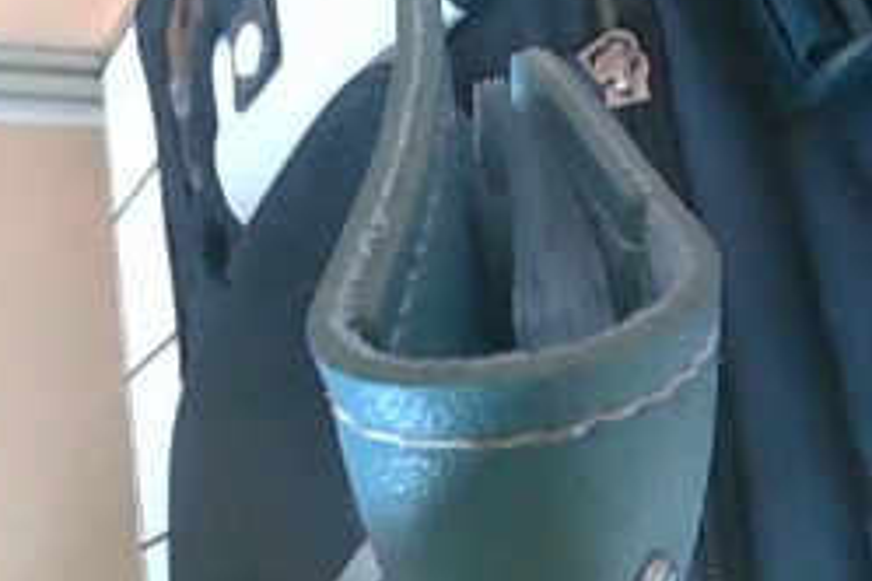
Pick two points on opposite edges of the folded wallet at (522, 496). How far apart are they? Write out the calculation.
Real size: about 1.7 cm
Edges: (345, 457), (693, 535)
Apparent size = sqrt((693 - 345)^2 + (535 - 457)^2) = 357 px
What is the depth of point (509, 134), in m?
0.094
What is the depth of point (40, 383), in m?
0.878
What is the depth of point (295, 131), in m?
0.330
